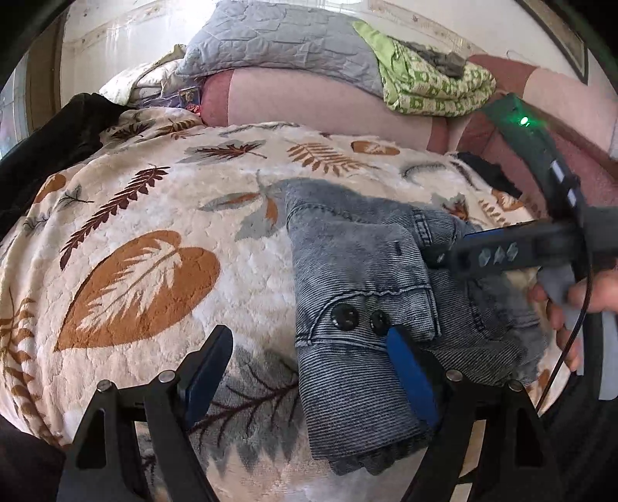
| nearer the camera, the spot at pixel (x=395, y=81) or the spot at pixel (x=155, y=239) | The spot at pixel (x=155, y=239). |
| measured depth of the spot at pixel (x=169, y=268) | 0.16 m. |
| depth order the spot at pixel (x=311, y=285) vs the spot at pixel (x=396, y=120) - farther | The spot at pixel (x=396, y=120). |
